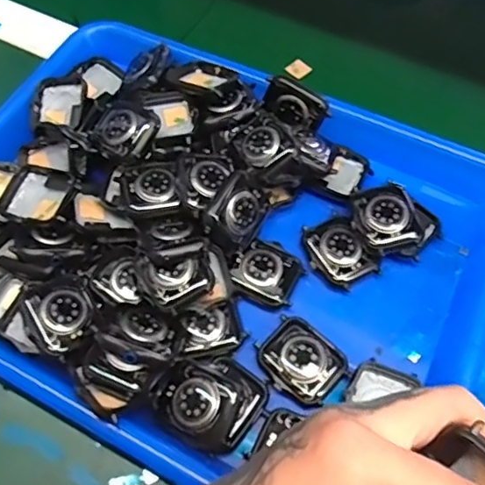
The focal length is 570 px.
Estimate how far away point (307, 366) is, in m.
0.307
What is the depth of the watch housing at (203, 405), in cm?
29.6
